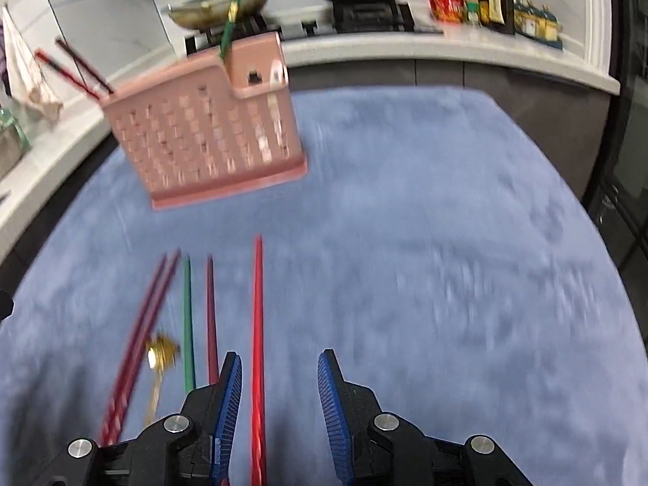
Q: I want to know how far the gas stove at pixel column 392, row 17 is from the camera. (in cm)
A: Approximately 63.7cm.
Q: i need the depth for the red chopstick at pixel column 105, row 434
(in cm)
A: Estimated at 19.8cm.
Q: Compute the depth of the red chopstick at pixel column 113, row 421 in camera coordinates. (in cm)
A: Somewhere near 20.4cm.
